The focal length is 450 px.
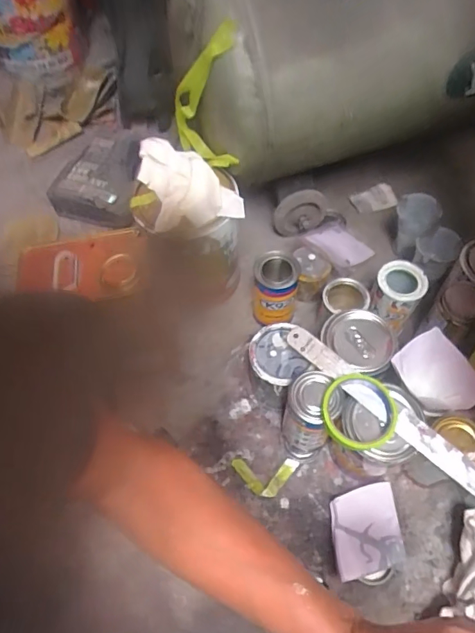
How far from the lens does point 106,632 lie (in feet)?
1.906

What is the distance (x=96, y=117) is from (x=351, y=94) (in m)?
0.741

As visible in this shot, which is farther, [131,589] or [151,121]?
[151,121]

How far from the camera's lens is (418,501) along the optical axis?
0.657m

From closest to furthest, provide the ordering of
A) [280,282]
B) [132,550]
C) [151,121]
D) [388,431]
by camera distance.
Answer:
[388,431]
[132,550]
[280,282]
[151,121]

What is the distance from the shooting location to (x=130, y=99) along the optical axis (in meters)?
0.955

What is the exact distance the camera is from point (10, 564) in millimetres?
597

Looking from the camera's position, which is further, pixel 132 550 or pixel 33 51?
pixel 33 51

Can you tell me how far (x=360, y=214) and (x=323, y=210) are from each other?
9.9 centimetres

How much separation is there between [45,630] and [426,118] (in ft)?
3.044

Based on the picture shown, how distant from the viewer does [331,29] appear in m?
0.552

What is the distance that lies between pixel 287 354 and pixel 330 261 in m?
0.246

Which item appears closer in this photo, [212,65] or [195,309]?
[212,65]

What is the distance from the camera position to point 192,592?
1.972ft

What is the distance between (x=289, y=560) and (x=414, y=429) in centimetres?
29.7

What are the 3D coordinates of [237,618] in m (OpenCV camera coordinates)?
(0.000, 0.399, 0.588)

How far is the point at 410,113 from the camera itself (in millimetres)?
679

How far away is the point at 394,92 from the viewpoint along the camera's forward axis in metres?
0.625

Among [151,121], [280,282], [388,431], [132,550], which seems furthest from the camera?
[151,121]

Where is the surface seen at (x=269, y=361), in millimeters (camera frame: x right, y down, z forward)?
(47, 66, 659)

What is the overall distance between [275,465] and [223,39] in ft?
1.940

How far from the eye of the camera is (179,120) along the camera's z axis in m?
0.671

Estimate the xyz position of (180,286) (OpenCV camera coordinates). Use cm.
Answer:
(-9.3, -5.0, 73.0)
